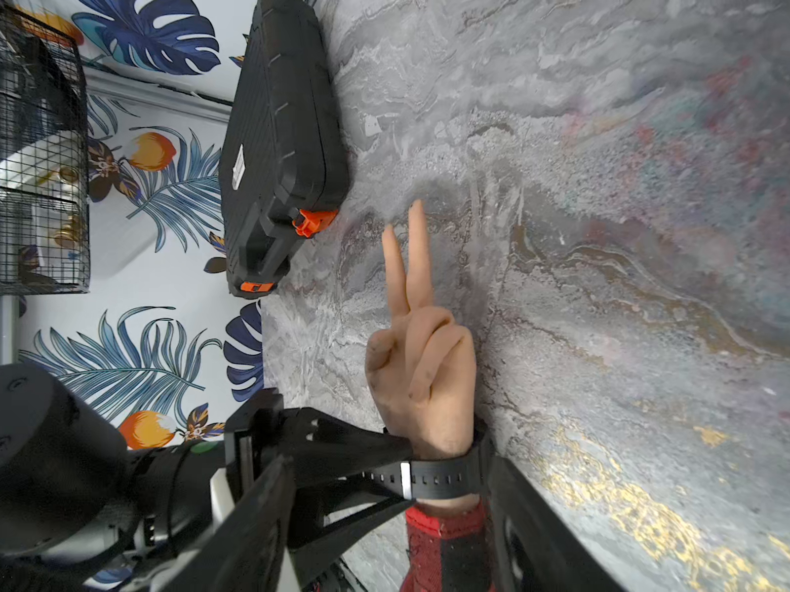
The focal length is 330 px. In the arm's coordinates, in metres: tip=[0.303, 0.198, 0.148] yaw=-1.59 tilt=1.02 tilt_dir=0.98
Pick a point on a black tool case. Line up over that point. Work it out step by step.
Black tool case: at (284, 167)
Going straight down, the gripper lands at: (605, 396)
Offset right in the image ~ -0.272 m
Offset up in the image ~ 0.176 m
Image right, in the arm's axes = (cos(yaw), sin(yaw)) = (cos(-1.59), sin(-1.59)) = (-0.019, -1.000)
Image up, in the arm's axes = (-sin(yaw), cos(yaw)) = (1.000, -0.019)
Move = offset right * image right + offset up * image up = -0.272 * (-0.019, -1.000) + 0.176 * (1.000, -0.019) = (0.181, 0.269) m
Target = tip + move = (0.303, 0.198) + (0.181, 0.269) = (0.484, 0.467) m
Length of the move = sqrt(0.181**2 + 0.269**2) = 0.324 m
Lined up before moving (within 0.02 m)? 0.324 >= 0.02, so no
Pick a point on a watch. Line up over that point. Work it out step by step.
Watch: at (452, 477)
Going straight down, the gripper lands at: (605, 396)
Offset right in the image ~ -0.063 m
Offset up in the image ~ -0.050 m
Image right, in the arm's axes = (cos(yaw), sin(yaw)) = (cos(-1.59), sin(-1.59)) = (-0.019, -1.000)
Image up, in the arm's axes = (-sin(yaw), cos(yaw)) = (1.000, -0.019)
Move = offset right * image right + offset up * image up = -0.063 * (-0.019, -1.000) + (-0.050) * (1.000, -0.019) = (-0.049, 0.064) m
Target = tip + move = (0.303, 0.198) + (-0.049, 0.064) = (0.254, 0.262) m
Length of the move = sqrt((-0.049)**2 + 0.064**2) = 0.081 m
Lined up before moving (within 0.02 m)? 0.081 >= 0.02, so no
